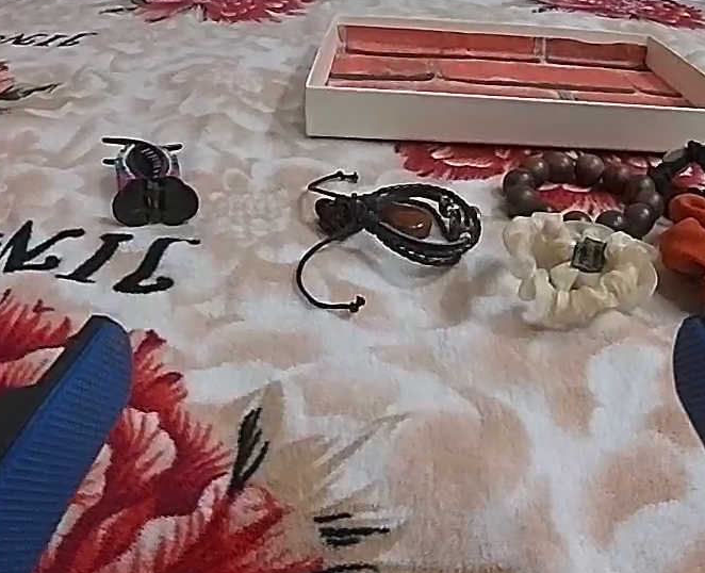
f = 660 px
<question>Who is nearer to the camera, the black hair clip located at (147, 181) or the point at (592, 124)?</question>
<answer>black hair clip located at (147, 181)</answer>
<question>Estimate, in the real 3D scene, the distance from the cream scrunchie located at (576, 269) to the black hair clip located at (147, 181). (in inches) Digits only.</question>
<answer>9.0</answer>
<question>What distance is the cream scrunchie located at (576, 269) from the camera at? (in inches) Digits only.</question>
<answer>11.5</answer>
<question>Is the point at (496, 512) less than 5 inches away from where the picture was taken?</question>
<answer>no</answer>
